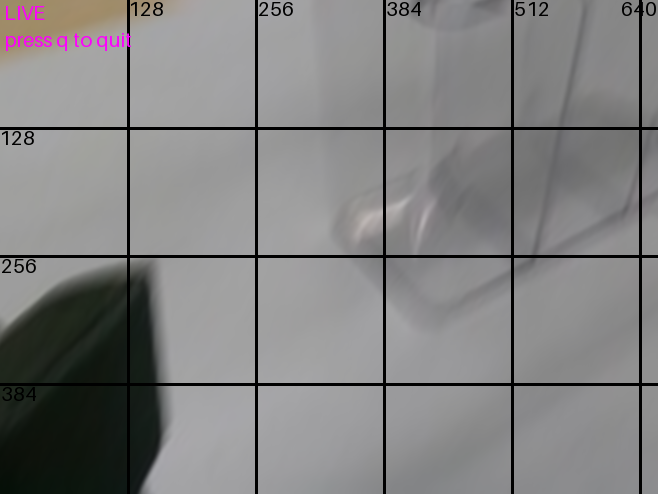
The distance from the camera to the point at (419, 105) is 18.6 cm.
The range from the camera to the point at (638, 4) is 19.5 cm.
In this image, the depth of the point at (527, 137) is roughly 20.3 cm.
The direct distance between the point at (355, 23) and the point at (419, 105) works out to 2.9 cm.
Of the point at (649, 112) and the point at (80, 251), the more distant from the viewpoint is the point at (80, 251).
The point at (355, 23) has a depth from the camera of 19.8 cm.
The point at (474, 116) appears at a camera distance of 18.7 cm.
